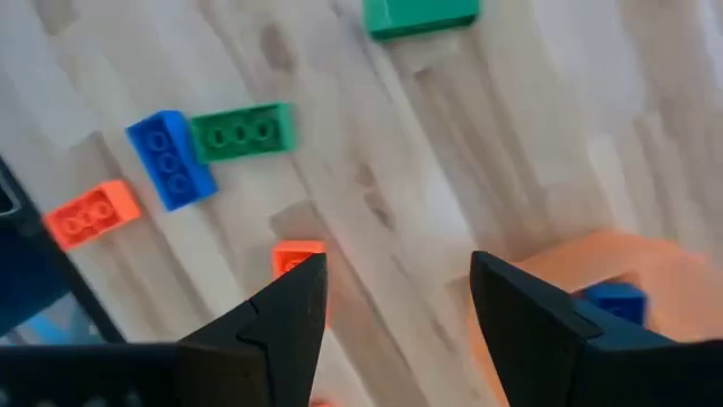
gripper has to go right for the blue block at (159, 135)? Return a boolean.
false
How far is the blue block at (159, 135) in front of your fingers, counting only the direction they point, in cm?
16 cm
